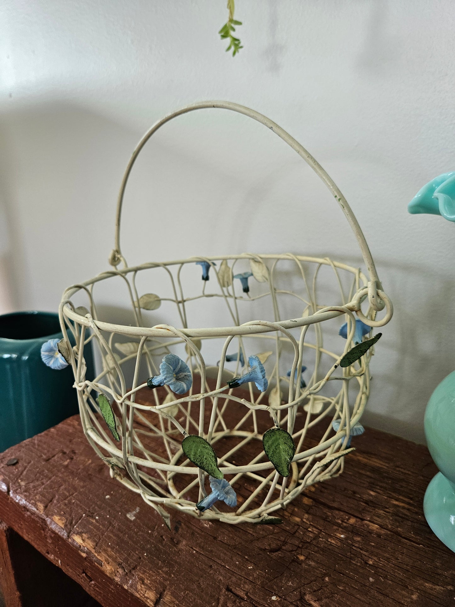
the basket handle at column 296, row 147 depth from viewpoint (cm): 42.0
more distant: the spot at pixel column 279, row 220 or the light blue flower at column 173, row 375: spot at pixel column 279, row 220
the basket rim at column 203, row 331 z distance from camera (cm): 34.3
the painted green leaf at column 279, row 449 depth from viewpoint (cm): 35.2
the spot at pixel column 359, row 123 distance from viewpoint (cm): 53.3
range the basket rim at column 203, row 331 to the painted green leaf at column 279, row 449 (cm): 9.6
